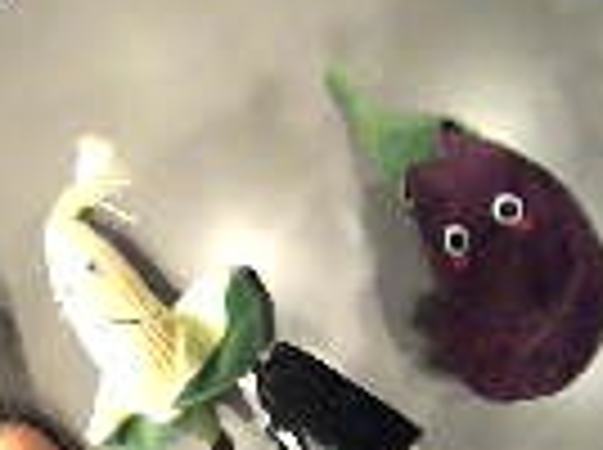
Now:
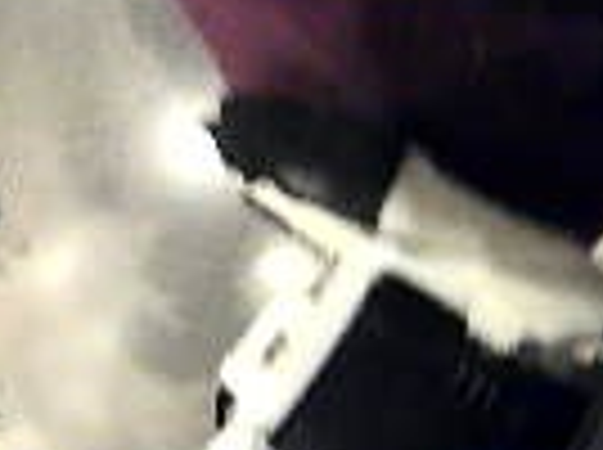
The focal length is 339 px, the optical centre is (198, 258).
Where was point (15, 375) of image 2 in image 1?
out of view
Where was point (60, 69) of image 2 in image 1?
[376, 321]
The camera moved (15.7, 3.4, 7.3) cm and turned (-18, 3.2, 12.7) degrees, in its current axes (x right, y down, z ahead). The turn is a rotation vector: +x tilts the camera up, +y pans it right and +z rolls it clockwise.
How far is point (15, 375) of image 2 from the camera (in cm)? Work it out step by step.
Same point in image 1: out of view, so can't triangulate
Depth by eye ≈ 21.9 cm
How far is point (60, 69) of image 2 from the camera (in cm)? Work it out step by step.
Same point in image 1: (376, 321)
Lens distortion: too large to triangulate
Depth by eye ≈ 12.7 cm
